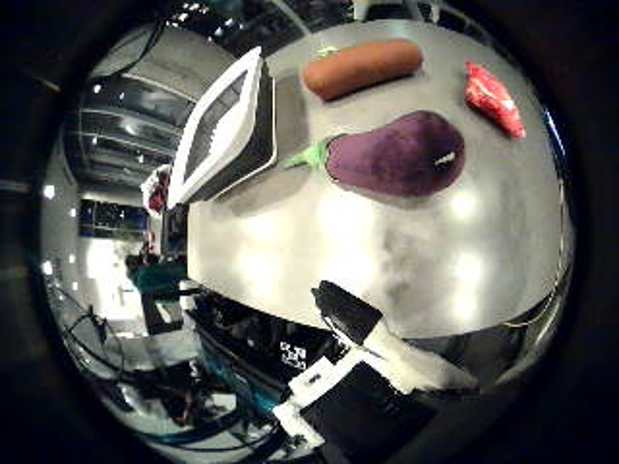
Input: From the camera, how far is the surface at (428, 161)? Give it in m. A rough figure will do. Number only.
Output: 0.08
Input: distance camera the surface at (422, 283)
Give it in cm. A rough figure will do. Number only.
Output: 13
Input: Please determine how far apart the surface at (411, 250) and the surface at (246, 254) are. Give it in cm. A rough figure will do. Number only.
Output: 28
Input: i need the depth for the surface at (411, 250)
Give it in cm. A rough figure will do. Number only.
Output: 15
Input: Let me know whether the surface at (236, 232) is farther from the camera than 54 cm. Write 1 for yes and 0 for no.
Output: 0
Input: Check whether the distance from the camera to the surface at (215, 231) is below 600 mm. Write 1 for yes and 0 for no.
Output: 1
